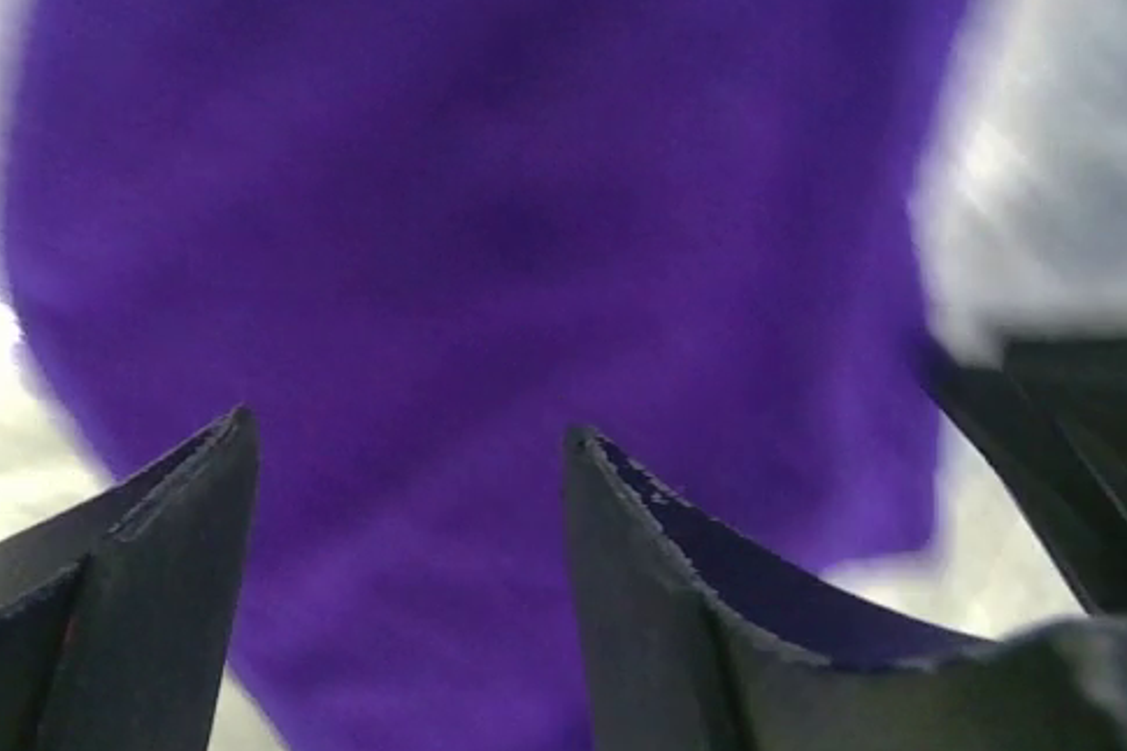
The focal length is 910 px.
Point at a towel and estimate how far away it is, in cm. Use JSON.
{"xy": [493, 115], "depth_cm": 21.6}
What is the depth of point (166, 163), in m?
0.201
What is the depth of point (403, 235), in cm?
22.1
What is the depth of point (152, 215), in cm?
20.4
